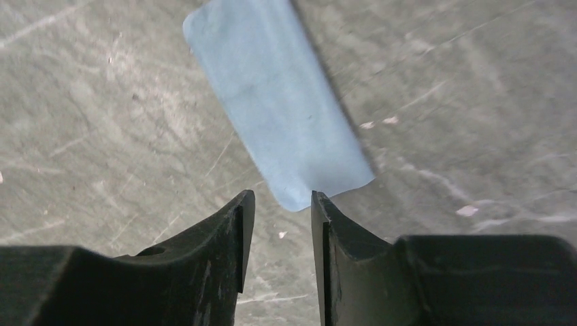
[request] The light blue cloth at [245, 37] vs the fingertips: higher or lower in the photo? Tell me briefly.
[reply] In the photo, the light blue cloth at [245, 37] appears higher than the fingertips.
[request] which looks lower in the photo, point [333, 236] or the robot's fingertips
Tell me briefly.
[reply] In the photo, point [333, 236] appears lower than the robot's fingertips.
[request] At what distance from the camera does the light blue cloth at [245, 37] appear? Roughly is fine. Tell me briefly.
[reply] Roughly 7 inches.
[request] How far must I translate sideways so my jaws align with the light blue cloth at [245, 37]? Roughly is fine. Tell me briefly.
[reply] Roughly 1 inch left.
